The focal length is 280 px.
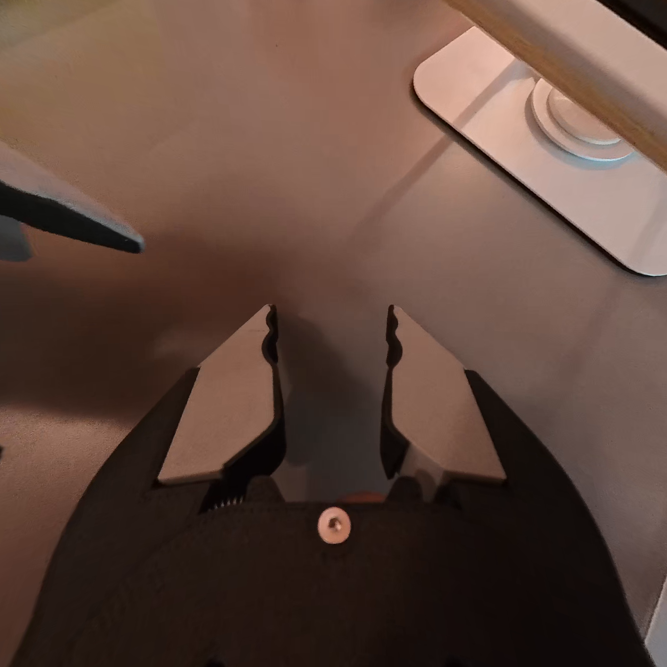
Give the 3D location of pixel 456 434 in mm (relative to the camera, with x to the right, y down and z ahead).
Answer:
(31, 26, 71)

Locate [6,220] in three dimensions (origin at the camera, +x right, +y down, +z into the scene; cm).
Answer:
(-10.8, -3.7, 9.3)

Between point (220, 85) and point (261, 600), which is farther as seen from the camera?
point (220, 85)

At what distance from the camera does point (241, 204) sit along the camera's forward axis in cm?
17.2

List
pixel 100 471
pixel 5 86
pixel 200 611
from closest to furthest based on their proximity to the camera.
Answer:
pixel 200 611 → pixel 100 471 → pixel 5 86

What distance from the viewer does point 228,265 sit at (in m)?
0.161

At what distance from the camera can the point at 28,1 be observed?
19.6 centimetres

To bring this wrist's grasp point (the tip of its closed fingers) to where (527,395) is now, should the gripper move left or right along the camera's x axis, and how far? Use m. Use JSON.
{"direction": "right", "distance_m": 0.109}

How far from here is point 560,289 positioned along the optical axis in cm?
17.6

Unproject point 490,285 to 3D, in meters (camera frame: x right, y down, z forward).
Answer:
(0.097, -0.029, 0.172)

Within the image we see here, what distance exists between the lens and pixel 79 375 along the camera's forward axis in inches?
5.47

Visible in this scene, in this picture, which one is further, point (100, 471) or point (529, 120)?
point (529, 120)

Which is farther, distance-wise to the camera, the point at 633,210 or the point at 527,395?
the point at 633,210

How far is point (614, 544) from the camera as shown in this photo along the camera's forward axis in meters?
0.140

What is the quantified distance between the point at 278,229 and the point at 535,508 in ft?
0.548

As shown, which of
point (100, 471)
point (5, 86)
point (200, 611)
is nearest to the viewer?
point (200, 611)

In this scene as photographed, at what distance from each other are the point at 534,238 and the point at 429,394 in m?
0.166

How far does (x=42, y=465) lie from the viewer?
12.8cm

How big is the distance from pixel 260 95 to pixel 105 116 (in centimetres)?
9.9

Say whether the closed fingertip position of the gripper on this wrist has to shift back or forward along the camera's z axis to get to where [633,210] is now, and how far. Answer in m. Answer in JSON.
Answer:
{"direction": "forward", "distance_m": 0.039}

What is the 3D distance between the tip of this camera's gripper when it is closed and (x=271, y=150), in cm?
11.7

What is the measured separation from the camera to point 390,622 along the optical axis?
40mm

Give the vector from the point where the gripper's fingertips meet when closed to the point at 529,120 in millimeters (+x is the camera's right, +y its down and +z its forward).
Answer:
(145, -142, 53)

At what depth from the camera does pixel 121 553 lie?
0.049 m

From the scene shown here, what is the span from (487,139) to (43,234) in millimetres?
284

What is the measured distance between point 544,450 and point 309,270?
0.439 feet

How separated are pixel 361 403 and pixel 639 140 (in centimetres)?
15.8
